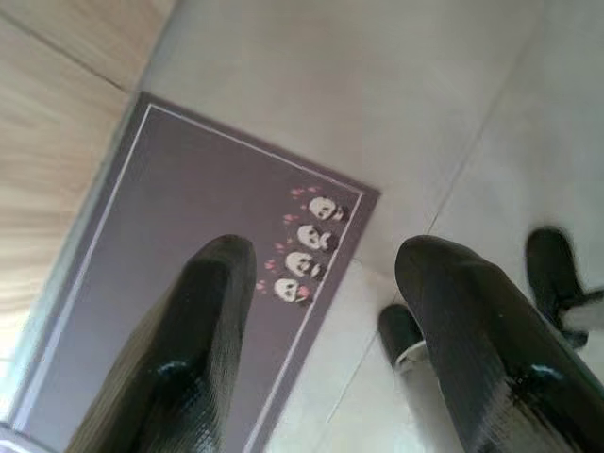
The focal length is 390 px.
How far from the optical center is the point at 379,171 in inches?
25.45

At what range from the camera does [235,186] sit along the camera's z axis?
2.255ft

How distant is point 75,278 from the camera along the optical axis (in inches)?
28.87

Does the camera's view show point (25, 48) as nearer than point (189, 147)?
Yes

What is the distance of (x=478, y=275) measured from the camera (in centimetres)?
7.2

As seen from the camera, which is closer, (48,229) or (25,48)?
(25,48)

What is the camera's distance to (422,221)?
634 mm

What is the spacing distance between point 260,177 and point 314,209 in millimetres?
115

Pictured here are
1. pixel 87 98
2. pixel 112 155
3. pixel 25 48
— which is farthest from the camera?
pixel 112 155

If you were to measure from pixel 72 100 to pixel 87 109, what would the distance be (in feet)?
0.110

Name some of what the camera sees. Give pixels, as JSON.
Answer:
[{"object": "dark mat", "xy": [142, 274]}]

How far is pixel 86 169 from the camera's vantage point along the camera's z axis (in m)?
0.633

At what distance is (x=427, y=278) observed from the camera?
0.085 metres

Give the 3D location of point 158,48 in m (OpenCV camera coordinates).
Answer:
(-0.262, -0.318, 0.675)

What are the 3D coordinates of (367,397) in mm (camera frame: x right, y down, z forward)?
(110, 296, 645)

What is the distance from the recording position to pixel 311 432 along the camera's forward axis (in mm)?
659

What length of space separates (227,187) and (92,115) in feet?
0.793

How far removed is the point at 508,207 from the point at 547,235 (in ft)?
0.245
